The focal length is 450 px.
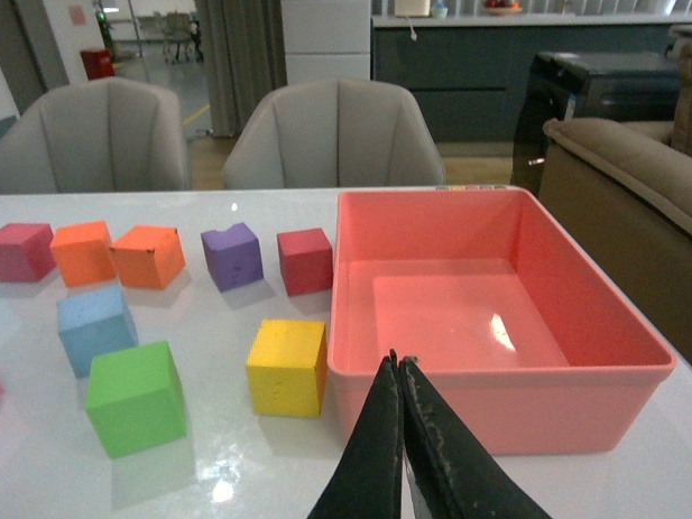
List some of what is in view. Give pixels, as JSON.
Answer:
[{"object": "pink bin", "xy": [612, 378]}]

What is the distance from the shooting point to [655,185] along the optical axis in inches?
44.10

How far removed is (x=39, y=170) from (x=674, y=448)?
1272 millimetres

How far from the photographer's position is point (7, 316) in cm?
54.9

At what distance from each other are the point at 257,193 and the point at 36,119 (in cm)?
61.6

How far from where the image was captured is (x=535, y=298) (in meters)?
0.541

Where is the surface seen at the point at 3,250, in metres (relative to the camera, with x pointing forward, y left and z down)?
(0.587, 0.456, -0.012)

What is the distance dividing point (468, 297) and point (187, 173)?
2.407 ft

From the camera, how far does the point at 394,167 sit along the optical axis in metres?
1.040

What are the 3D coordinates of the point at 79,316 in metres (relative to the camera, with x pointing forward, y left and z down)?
(0.437, 0.265, 0.057)

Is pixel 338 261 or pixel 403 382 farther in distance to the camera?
pixel 338 261

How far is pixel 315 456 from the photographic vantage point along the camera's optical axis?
373 mm

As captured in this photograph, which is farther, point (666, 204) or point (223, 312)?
point (666, 204)

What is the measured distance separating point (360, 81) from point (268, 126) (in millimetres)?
248

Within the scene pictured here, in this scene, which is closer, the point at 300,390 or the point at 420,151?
the point at 300,390

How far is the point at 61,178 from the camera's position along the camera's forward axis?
1.083 metres

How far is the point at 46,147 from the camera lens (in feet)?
3.472

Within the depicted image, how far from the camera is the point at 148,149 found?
3.439ft
